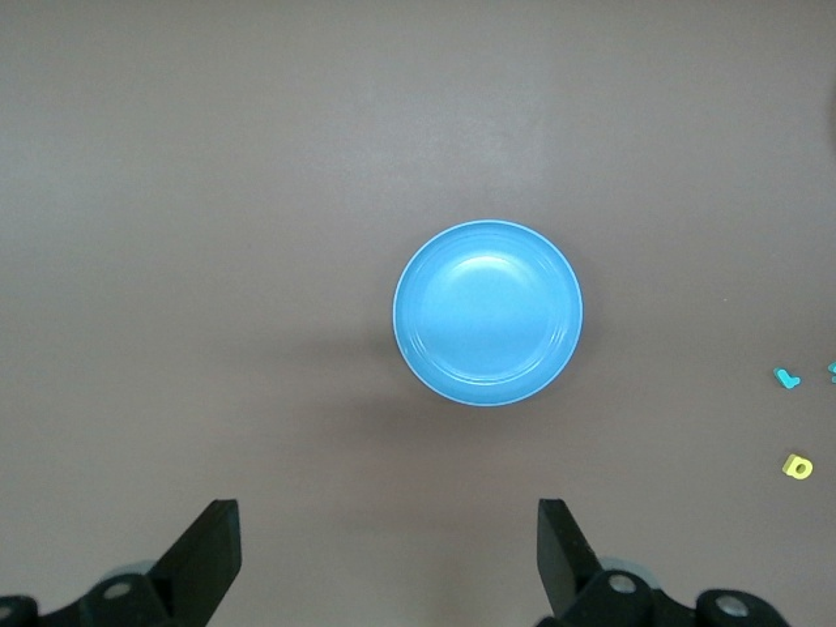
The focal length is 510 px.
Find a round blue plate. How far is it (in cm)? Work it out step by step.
Location: (489, 306)
Edges: (393, 313), (581, 313)
Size in pixels = 581 - 393 = 188 px
True size ≈ 19.6 cm
Depth = focal length × true size / size in pixels = 510 × 19.6 / 188 = 53.2 cm
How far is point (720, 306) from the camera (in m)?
0.541
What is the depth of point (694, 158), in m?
0.516
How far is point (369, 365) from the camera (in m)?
0.570
